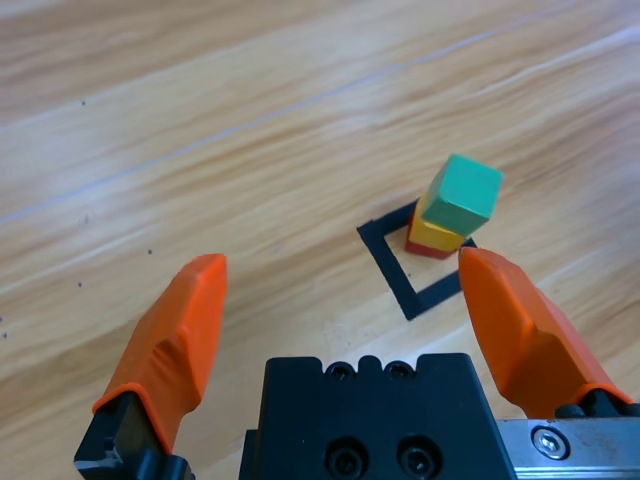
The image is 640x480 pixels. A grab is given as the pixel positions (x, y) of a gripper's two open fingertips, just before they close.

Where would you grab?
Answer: [[400, 191], [510, 206]]

